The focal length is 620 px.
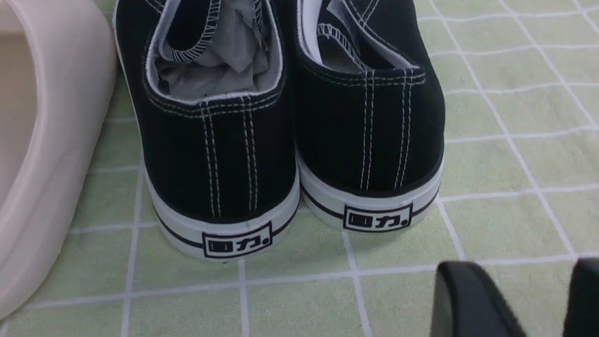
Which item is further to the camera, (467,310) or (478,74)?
(478,74)

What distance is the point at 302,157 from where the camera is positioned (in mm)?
283

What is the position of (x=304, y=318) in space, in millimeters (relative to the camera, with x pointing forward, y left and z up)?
(261, -2, -63)

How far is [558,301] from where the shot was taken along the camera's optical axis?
269 mm

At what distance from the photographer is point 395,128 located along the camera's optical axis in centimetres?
25.1

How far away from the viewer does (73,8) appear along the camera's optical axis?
347 millimetres

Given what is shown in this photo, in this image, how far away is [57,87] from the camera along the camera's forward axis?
29.4cm

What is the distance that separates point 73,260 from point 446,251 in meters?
0.171

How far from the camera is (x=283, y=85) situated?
0.801ft

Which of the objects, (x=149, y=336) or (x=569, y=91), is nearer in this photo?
(x=149, y=336)

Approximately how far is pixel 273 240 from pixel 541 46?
0.234m

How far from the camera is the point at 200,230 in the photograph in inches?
10.46

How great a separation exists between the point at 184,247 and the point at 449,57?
0.216 m

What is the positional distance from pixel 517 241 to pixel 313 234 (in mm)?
93

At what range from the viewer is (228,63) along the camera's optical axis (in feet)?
0.928

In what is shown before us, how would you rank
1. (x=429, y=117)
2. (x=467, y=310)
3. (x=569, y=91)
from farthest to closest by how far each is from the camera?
(x=569, y=91)
(x=429, y=117)
(x=467, y=310)

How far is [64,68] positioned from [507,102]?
24.5cm

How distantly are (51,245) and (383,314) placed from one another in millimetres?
148

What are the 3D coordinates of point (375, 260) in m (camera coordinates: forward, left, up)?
(0.283, -0.034, -0.042)

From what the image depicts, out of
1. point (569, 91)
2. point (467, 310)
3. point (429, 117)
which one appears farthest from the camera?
point (569, 91)

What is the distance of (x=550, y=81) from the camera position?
380 millimetres

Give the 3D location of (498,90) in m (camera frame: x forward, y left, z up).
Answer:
(0.373, -0.117, 0.046)

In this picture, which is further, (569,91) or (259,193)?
(569,91)
